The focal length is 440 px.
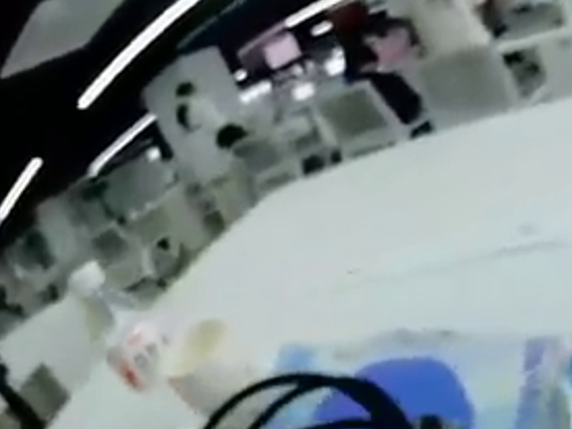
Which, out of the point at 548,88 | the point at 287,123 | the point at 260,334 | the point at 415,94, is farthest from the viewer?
the point at 287,123

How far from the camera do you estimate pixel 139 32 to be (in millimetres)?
4314

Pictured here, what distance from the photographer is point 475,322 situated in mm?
301

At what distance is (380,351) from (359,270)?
7.70 inches

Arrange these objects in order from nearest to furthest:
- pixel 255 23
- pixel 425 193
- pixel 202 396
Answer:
pixel 202 396 → pixel 425 193 → pixel 255 23

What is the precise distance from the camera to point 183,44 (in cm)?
519.0

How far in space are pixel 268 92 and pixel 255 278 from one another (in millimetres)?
3362

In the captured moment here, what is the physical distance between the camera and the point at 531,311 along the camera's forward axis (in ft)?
0.905

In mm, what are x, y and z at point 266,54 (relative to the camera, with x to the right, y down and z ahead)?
(-213, -1339, 3527)

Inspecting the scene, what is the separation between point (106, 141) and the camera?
17.384ft

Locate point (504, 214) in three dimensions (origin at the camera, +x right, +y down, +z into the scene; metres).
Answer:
(0.233, -0.007, 0.436)

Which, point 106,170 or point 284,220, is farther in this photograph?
point 106,170

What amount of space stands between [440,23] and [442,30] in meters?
0.040

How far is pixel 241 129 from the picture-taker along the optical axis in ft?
10.332

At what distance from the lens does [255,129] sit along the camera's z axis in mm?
3200

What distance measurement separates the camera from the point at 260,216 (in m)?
1.044

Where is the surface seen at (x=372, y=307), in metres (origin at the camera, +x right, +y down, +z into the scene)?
(0.081, 0.088, 0.403)

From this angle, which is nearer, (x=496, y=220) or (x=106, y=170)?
(x=496, y=220)

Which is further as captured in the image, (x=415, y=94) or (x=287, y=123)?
(x=287, y=123)

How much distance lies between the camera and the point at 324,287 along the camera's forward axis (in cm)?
50.2

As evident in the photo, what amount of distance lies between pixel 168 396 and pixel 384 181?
20.23 inches

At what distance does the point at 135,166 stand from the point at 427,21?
404.1 cm

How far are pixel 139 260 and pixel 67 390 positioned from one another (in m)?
1.504
